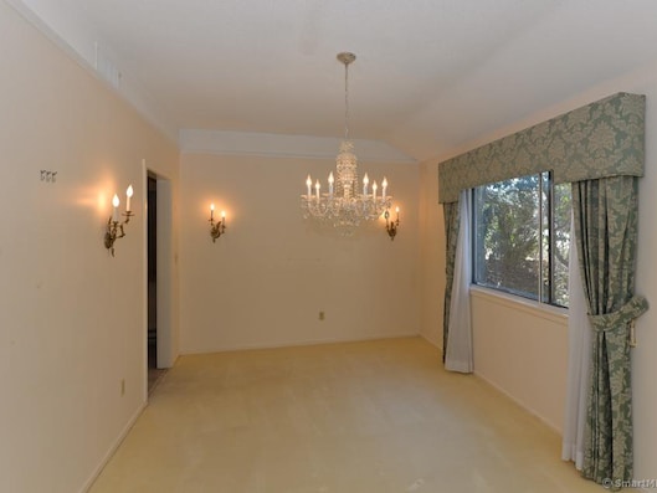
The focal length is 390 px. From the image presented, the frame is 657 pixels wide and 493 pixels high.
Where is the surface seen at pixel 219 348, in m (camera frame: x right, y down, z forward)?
(-1.45, 1.35, 5.25)

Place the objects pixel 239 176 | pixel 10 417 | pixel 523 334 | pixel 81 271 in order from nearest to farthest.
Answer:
pixel 10 417 < pixel 81 271 < pixel 523 334 < pixel 239 176

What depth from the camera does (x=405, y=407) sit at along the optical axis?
139 inches

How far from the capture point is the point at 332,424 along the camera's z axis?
326 cm

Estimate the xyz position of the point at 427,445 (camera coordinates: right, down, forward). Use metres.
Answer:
(0.74, 1.49, 2.93)

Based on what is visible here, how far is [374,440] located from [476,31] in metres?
2.98

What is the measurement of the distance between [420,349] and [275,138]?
345 cm

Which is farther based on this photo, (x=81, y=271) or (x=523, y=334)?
(x=523, y=334)

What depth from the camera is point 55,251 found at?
216 centimetres

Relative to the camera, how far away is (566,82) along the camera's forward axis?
9.25 ft

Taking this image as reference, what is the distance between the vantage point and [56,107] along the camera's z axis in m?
2.15

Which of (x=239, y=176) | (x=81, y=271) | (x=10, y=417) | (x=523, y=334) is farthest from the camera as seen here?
(x=239, y=176)

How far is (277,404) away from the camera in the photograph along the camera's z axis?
366cm

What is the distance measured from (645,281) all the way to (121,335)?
370cm

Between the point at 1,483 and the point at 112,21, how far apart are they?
2.54 metres

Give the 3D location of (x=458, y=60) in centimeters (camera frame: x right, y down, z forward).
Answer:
(99, -141, 296)

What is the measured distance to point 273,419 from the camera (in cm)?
337

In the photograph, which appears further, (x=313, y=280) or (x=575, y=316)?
(x=313, y=280)

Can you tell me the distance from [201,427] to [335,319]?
2683mm

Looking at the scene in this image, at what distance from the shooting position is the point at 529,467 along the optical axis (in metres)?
2.64

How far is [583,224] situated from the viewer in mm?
2659

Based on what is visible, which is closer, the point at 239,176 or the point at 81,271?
the point at 81,271

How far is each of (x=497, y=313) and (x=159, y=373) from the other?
3745mm
